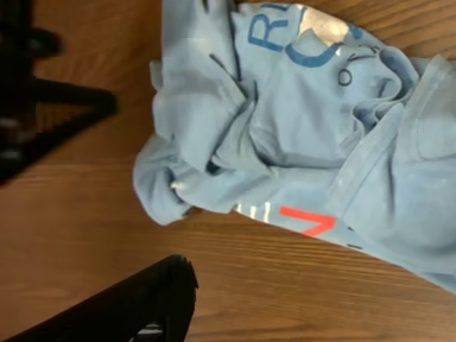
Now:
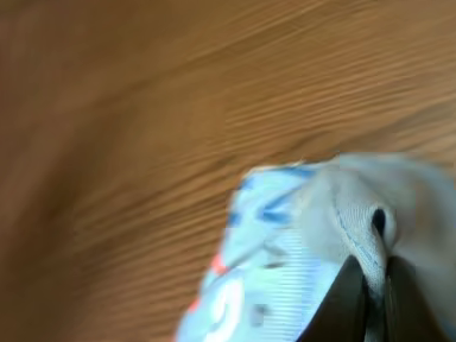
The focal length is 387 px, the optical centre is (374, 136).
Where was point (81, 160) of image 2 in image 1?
[151, 7]
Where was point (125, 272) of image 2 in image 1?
hidden
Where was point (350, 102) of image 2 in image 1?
out of view
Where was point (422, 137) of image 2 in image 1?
out of view
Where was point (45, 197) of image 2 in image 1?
[126, 40]
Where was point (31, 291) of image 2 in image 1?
[135, 115]
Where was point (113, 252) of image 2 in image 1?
hidden
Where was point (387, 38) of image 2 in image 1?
out of view
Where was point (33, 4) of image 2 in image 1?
out of view
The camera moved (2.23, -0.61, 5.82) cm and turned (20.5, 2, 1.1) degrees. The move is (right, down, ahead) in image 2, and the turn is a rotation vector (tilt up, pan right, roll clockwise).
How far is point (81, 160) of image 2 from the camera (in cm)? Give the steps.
In image 1: (151, 7)
Lens distortion: small
Without the rotation = (151, 7) rotated by (-20.5, -2, -1.1) degrees = (143, 153)
Disparity in x = 143 - 81 = 62 px
Pixels from centre = 143 - 374 = -231 px
Depth = (focal length × move right - pixels from centre × move ahead) / disparity = (387 × 2.23 - (-231) × 5.82) / 62 = (863.01 - (-1344.42)) / 62 = 2207.43 / 62 = 35.6 cm
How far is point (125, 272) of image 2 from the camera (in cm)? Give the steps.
In image 1: hidden, so can't triangulate
Estimated depth ≈ 29.4 cm
